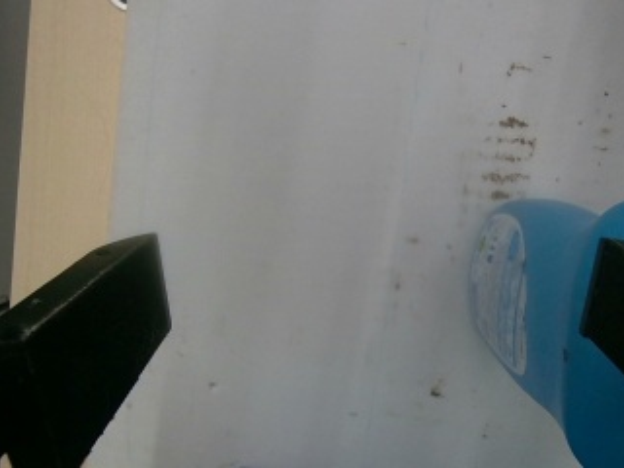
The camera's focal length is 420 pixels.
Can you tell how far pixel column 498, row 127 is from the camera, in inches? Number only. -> 10.1
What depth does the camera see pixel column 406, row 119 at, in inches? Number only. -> 10.5
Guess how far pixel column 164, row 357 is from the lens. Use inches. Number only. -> 12.2
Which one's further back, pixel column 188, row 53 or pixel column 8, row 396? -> pixel column 188, row 53
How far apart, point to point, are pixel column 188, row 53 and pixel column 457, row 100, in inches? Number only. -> 7.1
